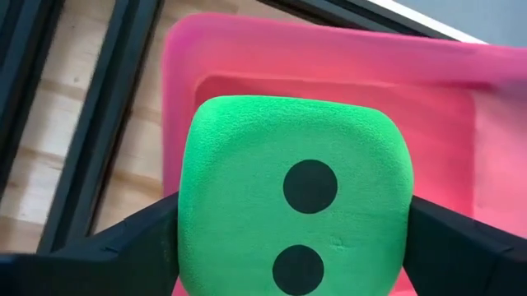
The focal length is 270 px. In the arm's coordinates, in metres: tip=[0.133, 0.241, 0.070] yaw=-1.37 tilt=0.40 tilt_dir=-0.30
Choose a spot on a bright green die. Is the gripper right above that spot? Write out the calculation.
Bright green die: pixel (296, 214)
Where the gripper would land: (290, 196)
Gap right in the picture ≈ -0.005 m (as if seen from straight overhead; perspective puts the point's pixel right of the landing spot)
Gap up in the picture ≈ -0.001 m
Picture right, in the arm's axes = (cos(yaw), sin(yaw)) = (cos(-1.37), sin(-1.37)) = (0.199, -0.980)
Picture up, in the arm's axes = (-sin(yaw), cos(yaw)) = (0.980, 0.199)
Move = gap right · picture right + gap up · picture up = -0.005 · (0.199, -0.980) + (-0.001) · (0.980, 0.199) = (-0.002, 0.005) m
Target = tip + move = (0.133, 0.241) + (-0.002, 0.005) = (0.131, 0.246) m
Distance to move = √((-0.002)² + 0.005²) = 0.005 m
Lined up (within 0.02 m)? 0.005 < 0.02, so yes
